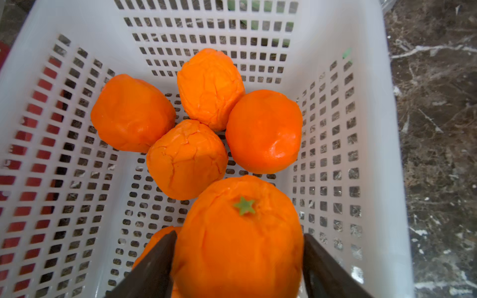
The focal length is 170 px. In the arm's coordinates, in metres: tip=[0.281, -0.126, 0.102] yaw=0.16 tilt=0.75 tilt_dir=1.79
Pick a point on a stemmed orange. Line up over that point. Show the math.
Stemmed orange: pixel (239, 226)
Spot straight below the gripper: (236, 242)
Error right in the picture ≈ 0.003 m
Error up in the picture ≈ 0.011 m
Picture right, in the arm's axes = (cos(yaw), sin(yaw)) = (cos(0.16), sin(0.16)) = (0.987, 0.159)
Picture up, in the arm's axes = (-sin(yaw), cos(yaw)) = (-0.159, 0.987)
Move = error right * picture right + error up * picture up = 0.003 * (0.987, 0.159) + 0.011 * (-0.159, 0.987) = (0.001, 0.011) m
New position = tip + move = (0.281, -0.126) + (0.001, 0.011) = (0.282, -0.115) m
Length of the move = sqrt(0.001^2 + 0.011^2) = 0.011 m
Lined up before the move (within 0.02 m)? 0.011 < 0.02, so yes
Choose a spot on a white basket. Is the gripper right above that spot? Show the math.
White basket: pixel (335, 38)
Spot straight below the gripper: (236, 242)
Error right in the picture ≈ 0.080 m
Error up in the picture ≈ 0.141 m
Picture right, in the arm's axes = (cos(yaw), sin(yaw)) = (cos(0.16), sin(0.16)) = (0.987, 0.159)
Picture up, in the arm's axes = (-sin(yaw), cos(yaw)) = (-0.159, 0.987)
Move = error right * picture right + error up * picture up = 0.080 * (0.987, 0.159) + 0.141 * (-0.159, 0.987) = (0.057, 0.152) m
New position = tip + move = (0.281, -0.126) + (0.057, 0.152) = (0.338, 0.026) m
Length of the move = sqrt(0.057^2 + 0.152^2) = 0.162 m
Lined up (within 0.02 m)? 0.162 >= 0.02, so no
